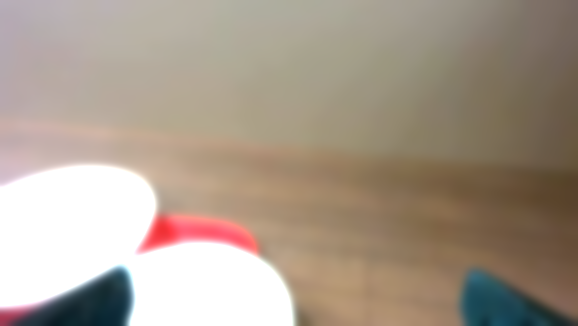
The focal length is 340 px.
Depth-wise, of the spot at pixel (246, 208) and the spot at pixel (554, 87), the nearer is the spot at pixel (246, 208).
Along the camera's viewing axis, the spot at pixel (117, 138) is 61.1 cm out.
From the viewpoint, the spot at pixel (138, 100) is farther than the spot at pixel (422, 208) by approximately 15.9 cm.
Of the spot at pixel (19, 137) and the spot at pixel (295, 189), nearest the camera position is the spot at pixel (295, 189).
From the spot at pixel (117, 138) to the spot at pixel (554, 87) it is 74.0 cm.
